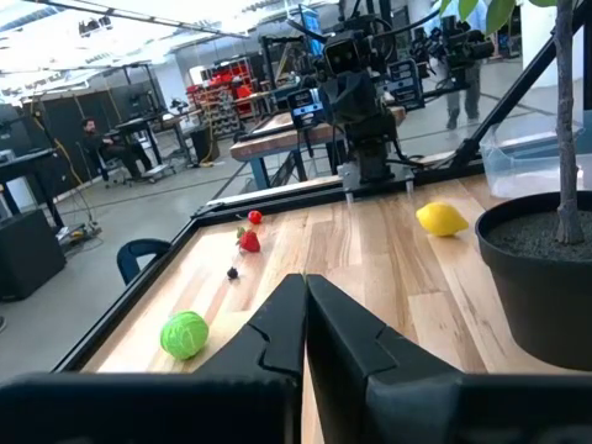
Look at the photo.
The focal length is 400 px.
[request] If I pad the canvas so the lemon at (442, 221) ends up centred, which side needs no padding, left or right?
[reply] left
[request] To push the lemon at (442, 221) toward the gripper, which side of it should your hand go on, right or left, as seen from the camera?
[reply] right
